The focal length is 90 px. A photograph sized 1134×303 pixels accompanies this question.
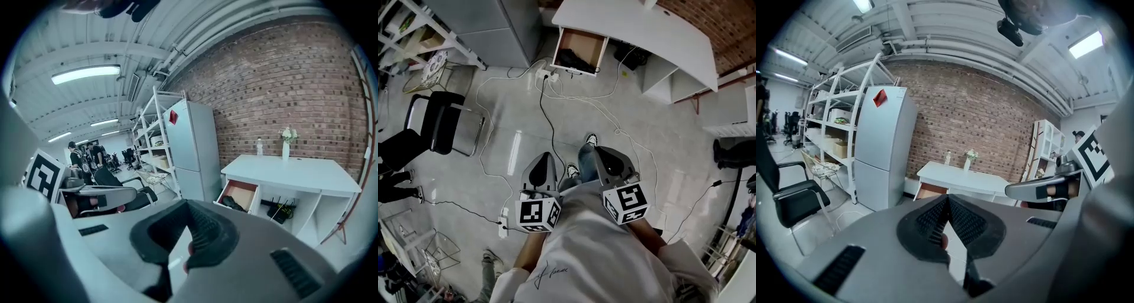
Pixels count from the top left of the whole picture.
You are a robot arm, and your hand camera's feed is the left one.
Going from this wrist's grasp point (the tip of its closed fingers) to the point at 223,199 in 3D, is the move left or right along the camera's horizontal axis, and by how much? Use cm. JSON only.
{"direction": "right", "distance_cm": 33.4}

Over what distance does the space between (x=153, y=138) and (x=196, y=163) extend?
3.906ft

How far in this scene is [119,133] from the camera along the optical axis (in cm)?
455.8

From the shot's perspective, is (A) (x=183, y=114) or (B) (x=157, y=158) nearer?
(A) (x=183, y=114)

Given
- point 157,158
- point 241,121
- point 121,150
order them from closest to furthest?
point 241,121 < point 157,158 < point 121,150

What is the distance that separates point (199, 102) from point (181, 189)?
151.2 cm

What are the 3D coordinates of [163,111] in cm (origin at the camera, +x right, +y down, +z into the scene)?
(-41.6, -72.8, 139.3)

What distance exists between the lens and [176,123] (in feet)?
3.443

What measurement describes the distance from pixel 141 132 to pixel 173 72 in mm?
1671

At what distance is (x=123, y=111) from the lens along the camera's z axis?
318.4 centimetres

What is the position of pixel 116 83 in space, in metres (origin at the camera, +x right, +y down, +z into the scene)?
(-1.806, -1.800, 1.540)

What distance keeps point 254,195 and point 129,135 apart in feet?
20.134

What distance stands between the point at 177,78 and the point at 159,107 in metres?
1.045

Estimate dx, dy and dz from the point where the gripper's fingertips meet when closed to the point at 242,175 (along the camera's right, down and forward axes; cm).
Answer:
(44.1, 12.1, 53.1)

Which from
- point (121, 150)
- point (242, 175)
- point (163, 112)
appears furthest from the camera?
point (121, 150)

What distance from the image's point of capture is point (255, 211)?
0.707m

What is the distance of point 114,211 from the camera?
0.126 metres

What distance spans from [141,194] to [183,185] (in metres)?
0.627

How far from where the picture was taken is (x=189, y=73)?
1334mm

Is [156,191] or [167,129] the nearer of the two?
[167,129]

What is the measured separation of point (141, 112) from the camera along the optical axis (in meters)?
1.789

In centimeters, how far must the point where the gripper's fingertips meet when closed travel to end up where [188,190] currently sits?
128.5

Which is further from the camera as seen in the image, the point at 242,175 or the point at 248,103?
the point at 248,103

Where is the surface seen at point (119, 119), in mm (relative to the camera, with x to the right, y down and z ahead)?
(-3057, -1550, 3243)

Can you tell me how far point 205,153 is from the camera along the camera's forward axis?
110.3cm

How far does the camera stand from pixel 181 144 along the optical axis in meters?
1.105

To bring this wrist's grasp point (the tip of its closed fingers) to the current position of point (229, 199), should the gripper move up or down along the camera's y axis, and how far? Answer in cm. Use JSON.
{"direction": "down", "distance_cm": 34.7}
